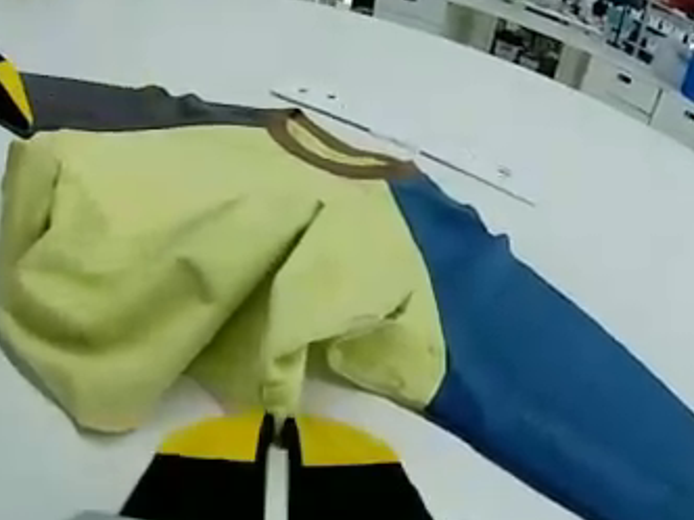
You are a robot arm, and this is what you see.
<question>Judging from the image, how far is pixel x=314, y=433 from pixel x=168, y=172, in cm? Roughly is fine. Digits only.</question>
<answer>24</answer>
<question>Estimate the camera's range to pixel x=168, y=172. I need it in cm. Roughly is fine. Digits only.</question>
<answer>29</answer>
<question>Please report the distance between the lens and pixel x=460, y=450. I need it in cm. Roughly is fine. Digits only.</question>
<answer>18</answer>
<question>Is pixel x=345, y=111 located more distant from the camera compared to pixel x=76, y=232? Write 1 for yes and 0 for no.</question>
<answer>1</answer>
